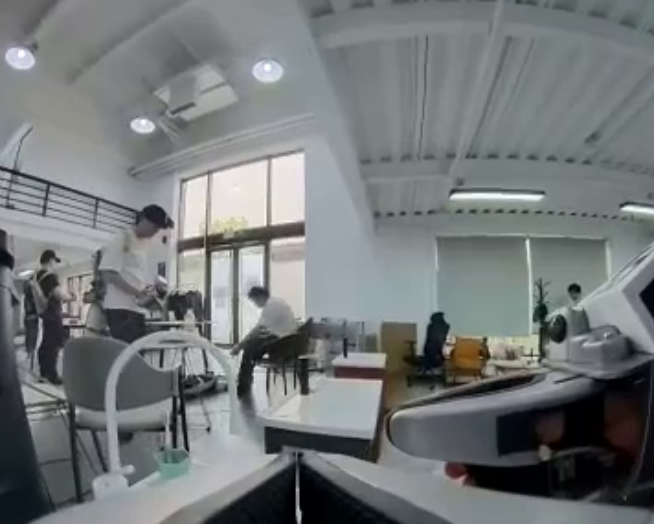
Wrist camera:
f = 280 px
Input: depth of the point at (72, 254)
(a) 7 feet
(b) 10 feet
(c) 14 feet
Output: (c)
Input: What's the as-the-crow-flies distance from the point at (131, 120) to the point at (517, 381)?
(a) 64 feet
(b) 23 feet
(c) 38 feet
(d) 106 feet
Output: (b)
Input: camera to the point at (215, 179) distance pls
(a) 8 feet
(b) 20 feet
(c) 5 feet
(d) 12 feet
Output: (b)
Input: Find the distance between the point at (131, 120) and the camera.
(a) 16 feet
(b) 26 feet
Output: (a)
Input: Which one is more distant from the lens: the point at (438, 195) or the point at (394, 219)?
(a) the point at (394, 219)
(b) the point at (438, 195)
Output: (a)
